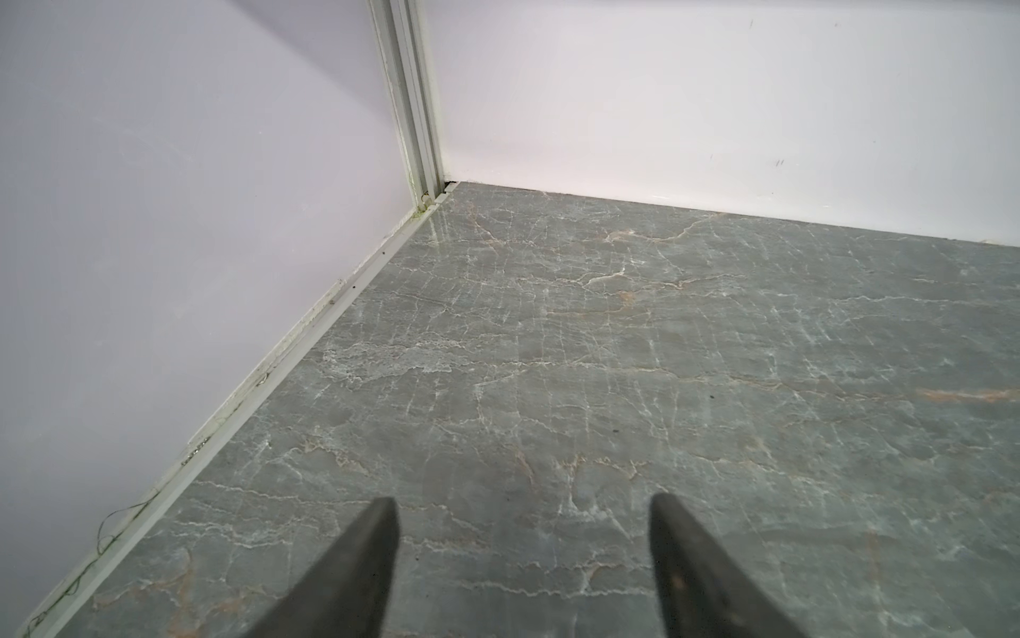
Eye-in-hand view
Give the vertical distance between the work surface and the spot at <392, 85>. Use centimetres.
10.2 cm
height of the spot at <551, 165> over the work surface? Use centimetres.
2.0 cm
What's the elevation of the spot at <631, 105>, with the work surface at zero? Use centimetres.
8.3 cm
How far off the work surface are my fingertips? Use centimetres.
9.5 cm
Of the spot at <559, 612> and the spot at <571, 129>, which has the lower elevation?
the spot at <559, 612>
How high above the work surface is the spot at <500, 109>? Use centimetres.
7.4 cm
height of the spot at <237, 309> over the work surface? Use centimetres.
2.9 cm
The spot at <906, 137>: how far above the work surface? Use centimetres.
6.9 cm
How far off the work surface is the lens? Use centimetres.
19.7 cm
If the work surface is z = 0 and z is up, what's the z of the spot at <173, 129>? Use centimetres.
13.3 cm
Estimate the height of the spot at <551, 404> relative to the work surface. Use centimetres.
0.0 cm
